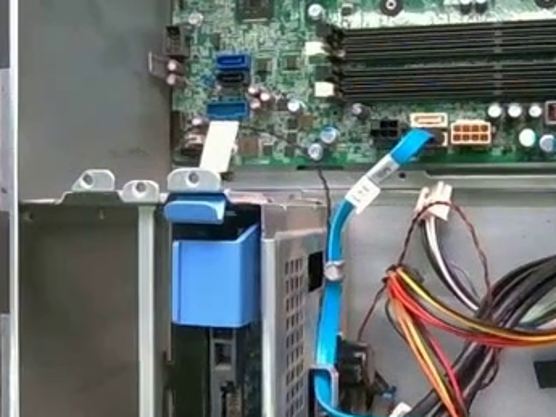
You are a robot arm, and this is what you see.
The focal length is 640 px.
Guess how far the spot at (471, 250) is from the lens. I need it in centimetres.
31.9 cm or so.
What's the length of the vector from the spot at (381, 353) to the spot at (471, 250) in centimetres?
I'd say 7.3 cm.
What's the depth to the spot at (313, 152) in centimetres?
About 33.1 cm.
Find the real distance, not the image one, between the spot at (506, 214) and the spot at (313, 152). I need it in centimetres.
I'd say 10.4 cm.
